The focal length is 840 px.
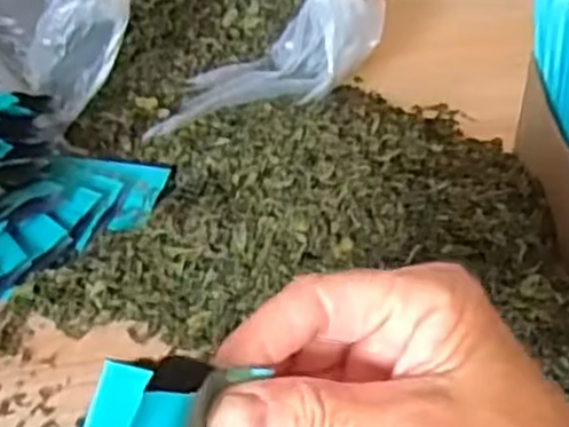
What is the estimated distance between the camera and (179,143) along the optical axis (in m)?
0.598

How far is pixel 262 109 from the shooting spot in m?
0.622

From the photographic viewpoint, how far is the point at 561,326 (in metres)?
0.438

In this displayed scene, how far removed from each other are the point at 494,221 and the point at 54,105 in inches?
12.44

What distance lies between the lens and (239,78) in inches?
27.29

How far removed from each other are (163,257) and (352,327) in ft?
0.931

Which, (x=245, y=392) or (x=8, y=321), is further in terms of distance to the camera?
(x=8, y=321)

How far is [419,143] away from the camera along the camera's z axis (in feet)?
1.785

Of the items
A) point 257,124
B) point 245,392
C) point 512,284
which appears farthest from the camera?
point 257,124

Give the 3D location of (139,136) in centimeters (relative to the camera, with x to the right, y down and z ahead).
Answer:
(-10.6, -5.4, 62.2)

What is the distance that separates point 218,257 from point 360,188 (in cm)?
9.3

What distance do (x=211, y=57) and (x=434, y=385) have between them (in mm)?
524

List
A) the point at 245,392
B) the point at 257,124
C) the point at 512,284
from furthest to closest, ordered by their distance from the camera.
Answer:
the point at 257,124, the point at 512,284, the point at 245,392

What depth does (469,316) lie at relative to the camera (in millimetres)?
234

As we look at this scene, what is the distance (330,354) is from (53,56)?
1.315 ft

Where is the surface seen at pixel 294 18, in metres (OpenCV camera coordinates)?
(0.008, -0.154, 0.697)

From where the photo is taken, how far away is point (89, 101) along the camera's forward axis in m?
0.625

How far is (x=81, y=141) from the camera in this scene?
61.9 centimetres

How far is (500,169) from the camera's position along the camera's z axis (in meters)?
0.585

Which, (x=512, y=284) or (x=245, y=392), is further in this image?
(x=512, y=284)

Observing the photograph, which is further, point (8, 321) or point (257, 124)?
point (257, 124)

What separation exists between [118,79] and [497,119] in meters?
0.299

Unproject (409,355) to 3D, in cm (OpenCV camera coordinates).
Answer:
(3.5, 4.0, 23.4)
